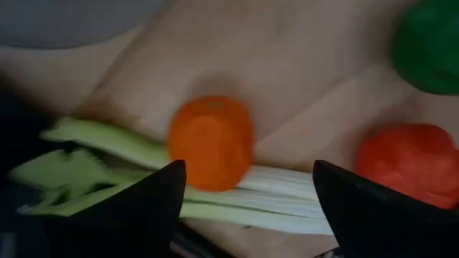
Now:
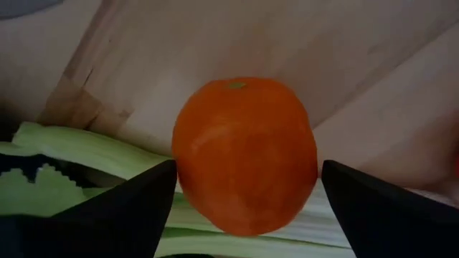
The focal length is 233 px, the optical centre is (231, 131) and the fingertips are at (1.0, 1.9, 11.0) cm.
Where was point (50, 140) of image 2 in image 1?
[83, 130]
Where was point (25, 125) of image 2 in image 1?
[67, 118]
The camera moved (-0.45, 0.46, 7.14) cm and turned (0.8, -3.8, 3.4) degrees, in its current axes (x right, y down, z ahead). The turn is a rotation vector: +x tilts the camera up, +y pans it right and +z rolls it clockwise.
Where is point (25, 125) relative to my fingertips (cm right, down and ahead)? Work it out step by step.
Same point in image 1: (67, 118)
Lens distortion: small
Without the rotation = (67, 118) rotated by (-0.8, 3.8, -3.4) degrees = (89, 131)
Parallax in x = 89 - 25 = 64 px
Pixels from centre = 89 - 231 = -142 px
Depth = (focal length · move right - pixels from centre · move ahead) / parallax = (233 · (-0.45) - (-142) · 7.14) / 64 = (-104.85 - (-1013.88)) / 64 = 909.03 / 64 = 14.2 cm
Right of the camera = (x - centre x) · depth / focal length = (25 - 231) · 14.2 / 233 = -12.6 cm
Down from the camera = (y - centre y) · depth / focal length = (125 - 131) · 14.2 / 233 = -0.4 cm
From the fingertips = (right, down, depth) - fingertips = (-12.6, -0.4, 14.2) - (1.0, 1.9, 11.0) = (-13.6, -2.3, 3.2) cm
Would the fingertips close on that exact spot? no
